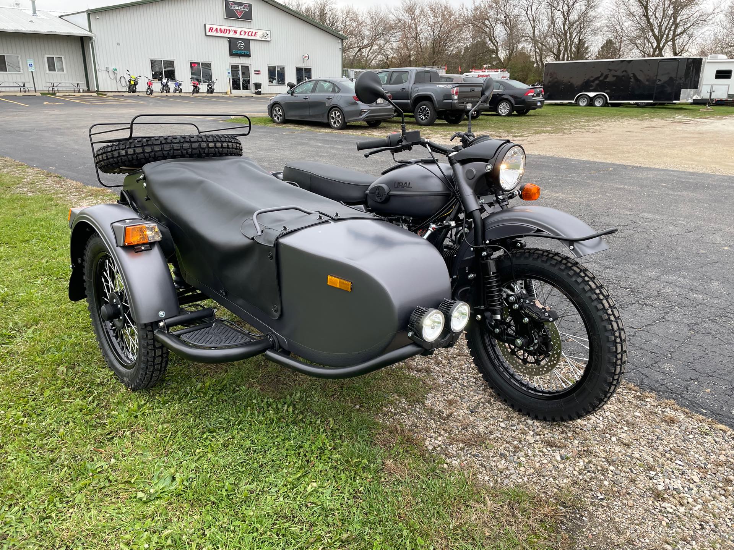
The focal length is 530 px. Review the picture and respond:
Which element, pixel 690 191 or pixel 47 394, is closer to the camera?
pixel 47 394

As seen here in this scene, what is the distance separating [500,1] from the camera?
53.6 meters

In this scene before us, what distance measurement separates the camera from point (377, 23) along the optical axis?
6169 centimetres

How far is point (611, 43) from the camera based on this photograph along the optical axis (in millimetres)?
49125

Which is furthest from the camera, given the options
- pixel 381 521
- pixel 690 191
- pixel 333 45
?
pixel 333 45

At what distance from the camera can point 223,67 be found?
40688mm

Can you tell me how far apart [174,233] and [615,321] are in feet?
7.47

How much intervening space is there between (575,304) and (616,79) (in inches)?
1217

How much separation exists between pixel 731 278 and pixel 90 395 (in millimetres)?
4967

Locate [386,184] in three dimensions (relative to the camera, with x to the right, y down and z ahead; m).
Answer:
(0.11, -0.50, 2.95)

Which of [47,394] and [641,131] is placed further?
[641,131]

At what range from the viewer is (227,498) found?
2205mm

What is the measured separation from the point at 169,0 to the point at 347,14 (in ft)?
101

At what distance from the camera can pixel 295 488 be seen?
225 centimetres

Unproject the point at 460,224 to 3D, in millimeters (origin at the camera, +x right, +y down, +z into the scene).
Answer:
(499, -273, 2854)

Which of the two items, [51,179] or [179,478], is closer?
[179,478]

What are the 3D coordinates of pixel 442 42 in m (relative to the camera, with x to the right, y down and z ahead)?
(8.06, -24.66, 56.56)

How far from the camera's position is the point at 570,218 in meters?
2.58

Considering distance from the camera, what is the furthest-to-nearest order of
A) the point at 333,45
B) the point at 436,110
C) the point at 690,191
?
the point at 333,45 → the point at 436,110 → the point at 690,191

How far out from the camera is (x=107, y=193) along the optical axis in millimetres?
7477

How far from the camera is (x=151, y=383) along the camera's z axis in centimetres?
283

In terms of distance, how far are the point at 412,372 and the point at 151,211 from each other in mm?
1803

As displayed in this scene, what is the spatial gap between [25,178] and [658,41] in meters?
52.2
